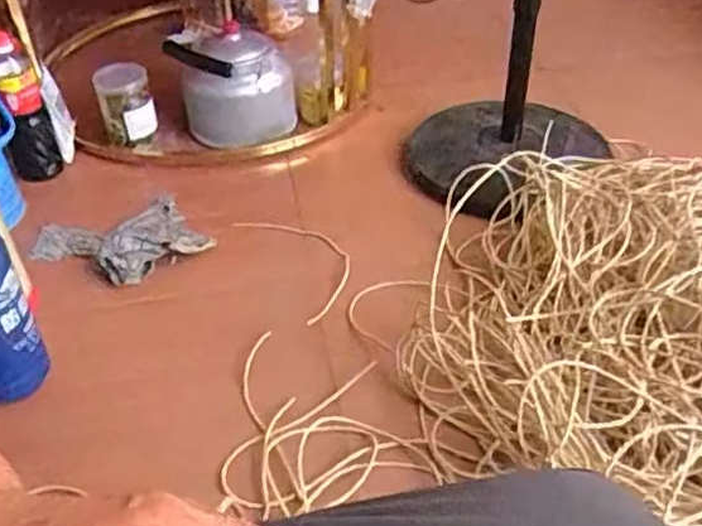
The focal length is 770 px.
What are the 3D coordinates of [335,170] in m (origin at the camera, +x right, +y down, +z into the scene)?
(-0.030, -0.172, 1.428)

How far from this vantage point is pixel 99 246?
1192mm

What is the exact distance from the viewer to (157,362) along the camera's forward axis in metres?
1.062

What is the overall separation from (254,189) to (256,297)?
0.926 feet

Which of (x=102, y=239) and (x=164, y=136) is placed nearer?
(x=102, y=239)

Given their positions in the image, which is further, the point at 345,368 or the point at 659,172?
the point at 659,172

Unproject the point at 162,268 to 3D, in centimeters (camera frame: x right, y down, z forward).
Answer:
(-29.7, 0.8, 120.3)

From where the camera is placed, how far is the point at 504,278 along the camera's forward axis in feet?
3.639

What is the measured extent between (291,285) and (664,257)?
1.715ft

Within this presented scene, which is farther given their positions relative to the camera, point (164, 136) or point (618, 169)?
point (164, 136)

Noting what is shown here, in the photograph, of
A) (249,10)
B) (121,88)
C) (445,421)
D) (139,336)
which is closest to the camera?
(445,421)

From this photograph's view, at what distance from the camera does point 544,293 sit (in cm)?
98.8

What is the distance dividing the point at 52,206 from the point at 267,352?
0.629 metres

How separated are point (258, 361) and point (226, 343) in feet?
0.198

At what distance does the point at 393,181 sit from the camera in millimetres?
1362

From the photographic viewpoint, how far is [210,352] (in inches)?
42.59

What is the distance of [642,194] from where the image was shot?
3.544 feet

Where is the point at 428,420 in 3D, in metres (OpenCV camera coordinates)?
(0.097, 0.197, 0.955)

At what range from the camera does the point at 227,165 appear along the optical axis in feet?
4.599

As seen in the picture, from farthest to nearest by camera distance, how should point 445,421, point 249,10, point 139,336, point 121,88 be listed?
point 249,10
point 121,88
point 139,336
point 445,421

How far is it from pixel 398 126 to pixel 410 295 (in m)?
0.456

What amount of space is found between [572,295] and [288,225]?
47.3cm

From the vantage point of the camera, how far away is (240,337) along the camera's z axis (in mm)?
1100
